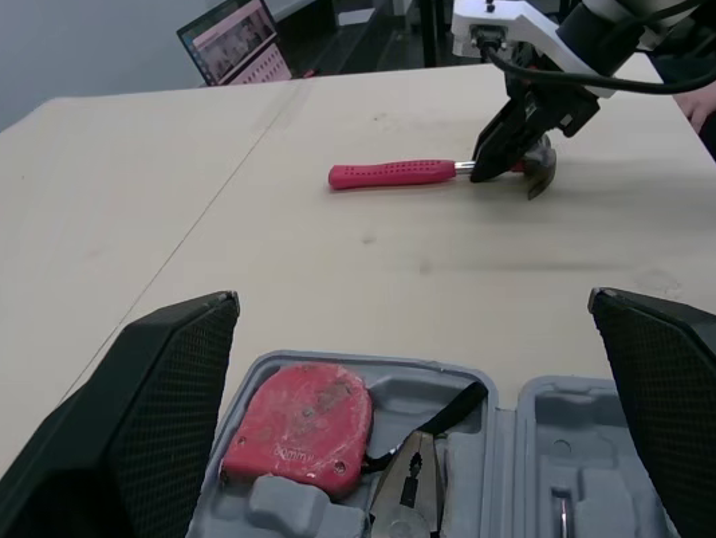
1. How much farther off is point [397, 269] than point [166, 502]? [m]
0.252 metres
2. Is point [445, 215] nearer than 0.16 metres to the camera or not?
no
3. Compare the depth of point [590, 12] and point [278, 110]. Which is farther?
point [278, 110]
